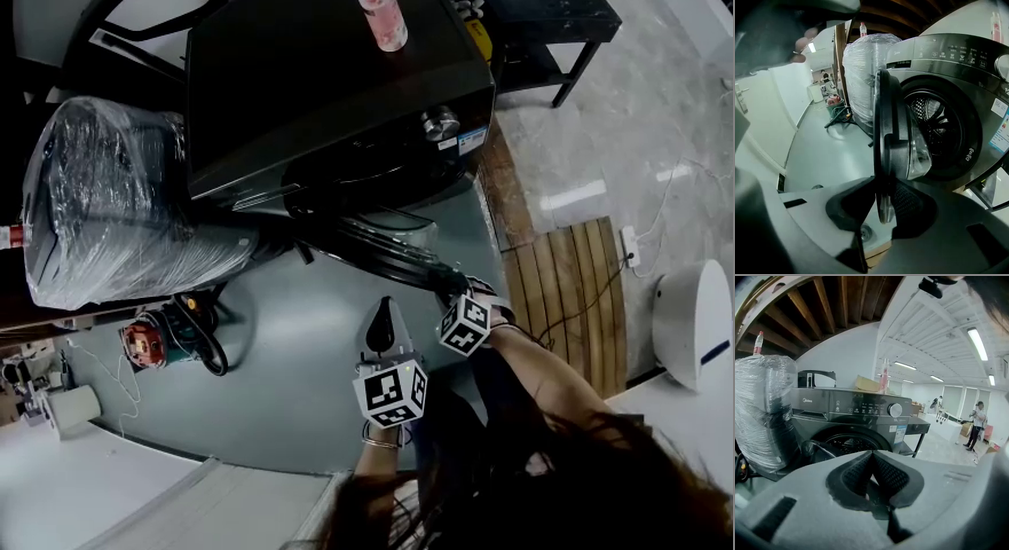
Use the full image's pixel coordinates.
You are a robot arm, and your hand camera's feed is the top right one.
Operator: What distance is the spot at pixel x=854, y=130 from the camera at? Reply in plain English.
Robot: About 1.209 meters.
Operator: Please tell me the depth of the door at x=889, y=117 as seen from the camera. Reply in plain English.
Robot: The door at x=889, y=117 sits about 0.099 meters away.
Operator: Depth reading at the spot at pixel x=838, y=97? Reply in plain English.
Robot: 1.270 meters or so.
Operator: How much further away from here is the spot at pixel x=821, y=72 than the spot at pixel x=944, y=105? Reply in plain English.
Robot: 3.021 meters more distance.
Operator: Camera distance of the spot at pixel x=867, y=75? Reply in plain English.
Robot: Somewhere near 0.619 meters.
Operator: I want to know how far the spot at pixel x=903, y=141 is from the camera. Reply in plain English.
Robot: Approximately 0.096 meters.
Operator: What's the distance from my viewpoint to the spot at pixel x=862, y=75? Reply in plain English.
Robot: The spot at pixel x=862, y=75 sits about 0.640 meters away.
